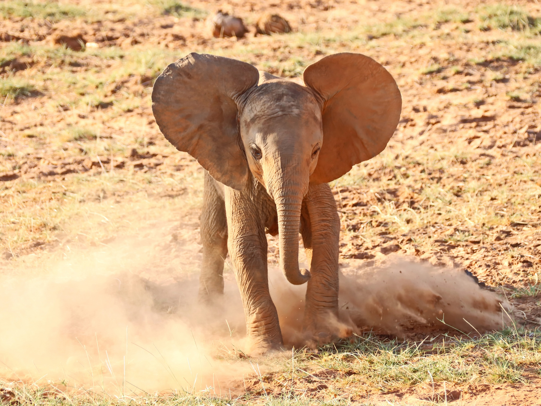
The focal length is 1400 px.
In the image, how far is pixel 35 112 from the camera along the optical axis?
22.6 meters

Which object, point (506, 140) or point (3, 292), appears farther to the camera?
point (506, 140)

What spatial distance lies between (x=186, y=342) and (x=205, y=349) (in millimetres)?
393

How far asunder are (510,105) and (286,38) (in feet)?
24.3

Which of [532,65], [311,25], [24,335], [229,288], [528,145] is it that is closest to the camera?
[24,335]

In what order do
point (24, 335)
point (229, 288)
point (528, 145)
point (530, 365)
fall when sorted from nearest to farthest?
point (530, 365) → point (24, 335) → point (229, 288) → point (528, 145)

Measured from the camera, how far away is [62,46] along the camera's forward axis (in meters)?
26.5

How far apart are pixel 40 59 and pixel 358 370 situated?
17.7 metres

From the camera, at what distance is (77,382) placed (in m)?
9.20

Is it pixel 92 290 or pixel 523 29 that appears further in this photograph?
pixel 523 29

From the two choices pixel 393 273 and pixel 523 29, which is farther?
pixel 523 29

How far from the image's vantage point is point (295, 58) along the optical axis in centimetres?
2341

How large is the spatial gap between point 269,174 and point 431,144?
32.2ft

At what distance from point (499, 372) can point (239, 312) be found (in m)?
4.22

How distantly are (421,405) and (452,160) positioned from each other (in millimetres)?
10020

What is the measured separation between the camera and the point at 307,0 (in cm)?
3052

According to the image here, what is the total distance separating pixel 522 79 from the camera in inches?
818

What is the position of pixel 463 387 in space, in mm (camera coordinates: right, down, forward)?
(1098, 1048, 7975)

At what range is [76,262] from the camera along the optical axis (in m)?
14.3

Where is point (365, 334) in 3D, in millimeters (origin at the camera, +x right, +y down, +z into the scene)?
(713, 986, 10473)

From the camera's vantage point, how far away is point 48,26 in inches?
1107

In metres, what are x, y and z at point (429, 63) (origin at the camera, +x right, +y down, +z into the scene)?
(2.54, -2.23, 22.39)

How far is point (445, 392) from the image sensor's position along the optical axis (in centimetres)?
744
